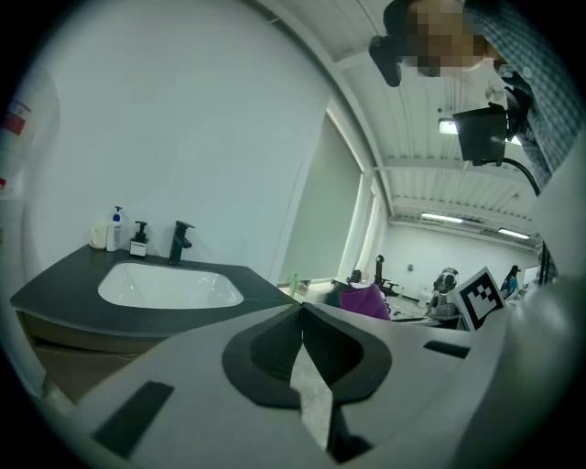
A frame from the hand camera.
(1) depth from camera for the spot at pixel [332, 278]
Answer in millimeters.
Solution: The spot at pixel [332, 278] sits about 2217 millimeters away.
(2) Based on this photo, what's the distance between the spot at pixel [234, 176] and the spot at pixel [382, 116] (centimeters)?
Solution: Approximately 235 centimeters.
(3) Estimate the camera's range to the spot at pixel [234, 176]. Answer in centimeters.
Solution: 69 centimeters from the camera.
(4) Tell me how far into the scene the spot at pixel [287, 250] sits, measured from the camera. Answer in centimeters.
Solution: The camera is 129 centimeters from the spot at pixel [287, 250].
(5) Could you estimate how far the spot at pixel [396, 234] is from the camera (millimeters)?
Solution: I'd say 4398 millimeters.
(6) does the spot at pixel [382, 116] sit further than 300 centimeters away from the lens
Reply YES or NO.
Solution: NO
